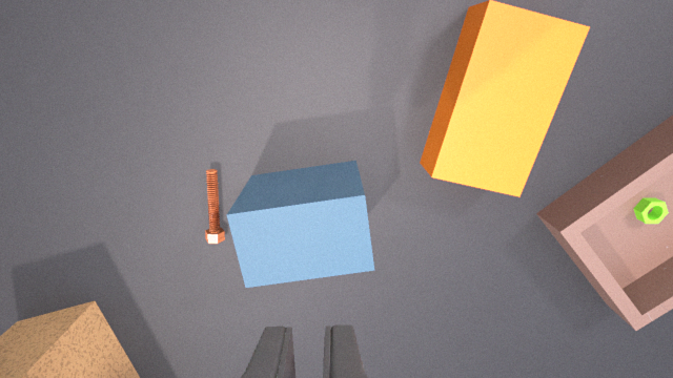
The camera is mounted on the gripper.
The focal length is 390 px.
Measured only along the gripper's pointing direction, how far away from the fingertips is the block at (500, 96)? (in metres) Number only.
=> 0.093
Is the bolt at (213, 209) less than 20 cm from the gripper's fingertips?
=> Yes
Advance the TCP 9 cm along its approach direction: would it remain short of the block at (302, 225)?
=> No
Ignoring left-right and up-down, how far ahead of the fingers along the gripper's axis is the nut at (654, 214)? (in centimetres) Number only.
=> 11.6
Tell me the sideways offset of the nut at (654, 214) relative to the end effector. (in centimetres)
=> right by 18.7
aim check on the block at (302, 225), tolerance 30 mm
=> Yes
